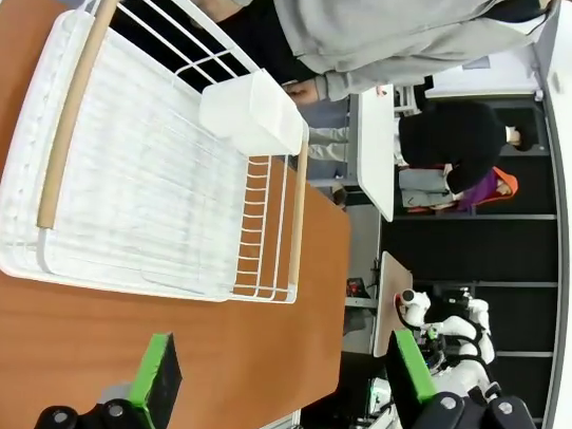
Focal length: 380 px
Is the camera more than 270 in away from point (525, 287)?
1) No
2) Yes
1
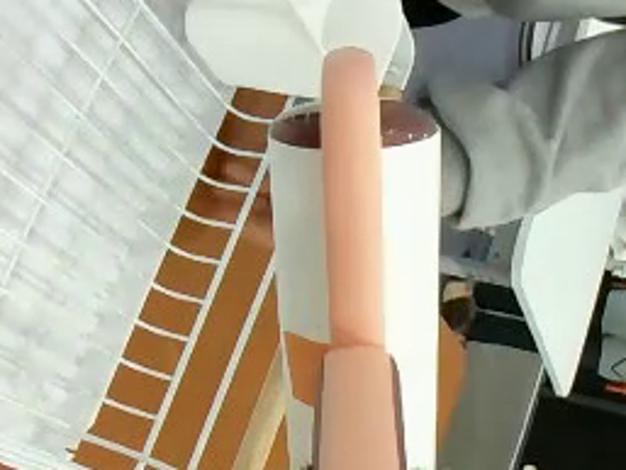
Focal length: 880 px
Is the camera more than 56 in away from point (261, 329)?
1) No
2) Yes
1
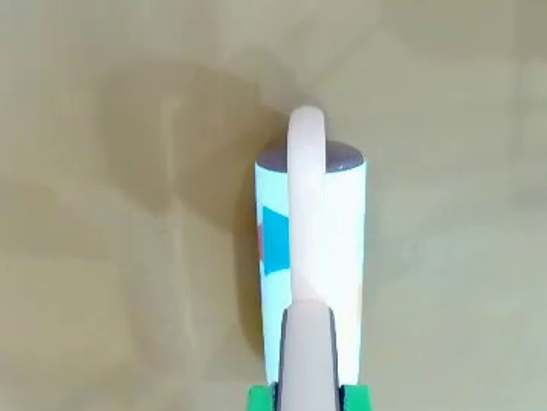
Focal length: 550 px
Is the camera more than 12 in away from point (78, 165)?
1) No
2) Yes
1
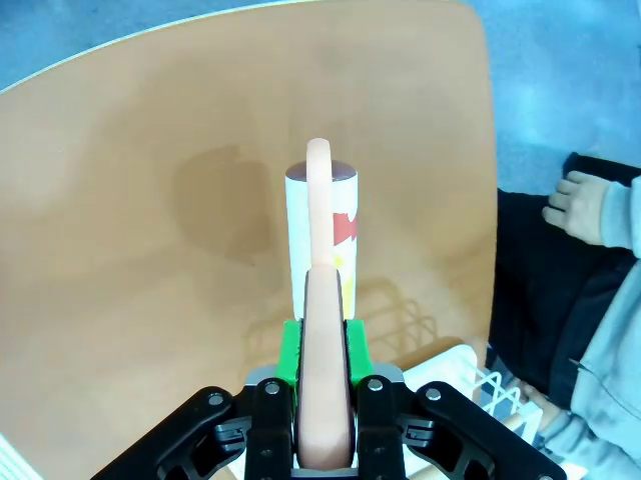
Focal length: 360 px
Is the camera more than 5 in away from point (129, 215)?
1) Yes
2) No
1
